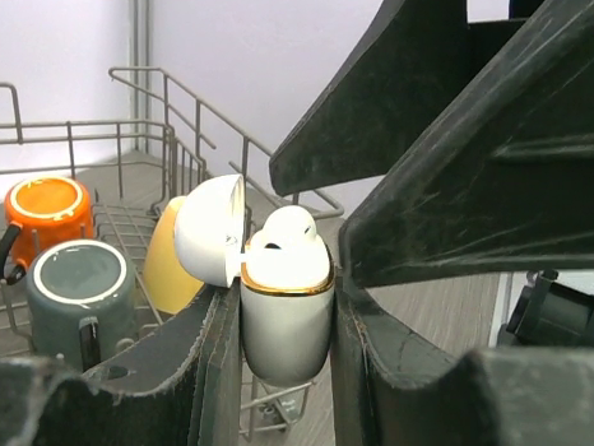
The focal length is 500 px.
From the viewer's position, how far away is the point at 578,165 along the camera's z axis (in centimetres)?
9.6

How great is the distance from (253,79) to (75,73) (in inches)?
11.71

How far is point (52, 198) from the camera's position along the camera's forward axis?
1.731ft

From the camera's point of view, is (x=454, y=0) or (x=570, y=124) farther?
(x=454, y=0)

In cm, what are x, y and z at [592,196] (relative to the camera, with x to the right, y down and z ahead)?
(5.9, -0.5, 9.9)

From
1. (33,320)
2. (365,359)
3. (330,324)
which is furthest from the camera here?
(33,320)

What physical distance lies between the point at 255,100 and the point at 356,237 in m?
0.818

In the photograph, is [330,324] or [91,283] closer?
[330,324]

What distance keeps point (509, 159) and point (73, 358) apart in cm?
39.5

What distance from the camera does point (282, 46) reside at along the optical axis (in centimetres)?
82.5

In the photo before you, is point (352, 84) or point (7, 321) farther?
point (7, 321)

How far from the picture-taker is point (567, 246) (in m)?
0.101

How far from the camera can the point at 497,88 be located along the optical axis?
0.090m

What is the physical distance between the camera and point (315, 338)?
0.375 feet

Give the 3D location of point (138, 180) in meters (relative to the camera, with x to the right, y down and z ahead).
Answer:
(-0.267, -0.072, 0.840)

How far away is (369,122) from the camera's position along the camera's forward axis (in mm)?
174

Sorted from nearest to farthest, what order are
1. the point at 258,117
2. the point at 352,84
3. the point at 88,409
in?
the point at 88,409, the point at 352,84, the point at 258,117

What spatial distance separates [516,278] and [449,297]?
0.144 m

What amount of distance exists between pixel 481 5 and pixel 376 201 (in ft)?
2.321

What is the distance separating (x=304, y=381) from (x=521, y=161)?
0.230ft

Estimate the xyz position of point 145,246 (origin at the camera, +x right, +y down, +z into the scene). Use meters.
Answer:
(-0.191, 0.030, 0.634)

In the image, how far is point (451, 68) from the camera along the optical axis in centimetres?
17.6

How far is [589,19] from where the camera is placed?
85 mm
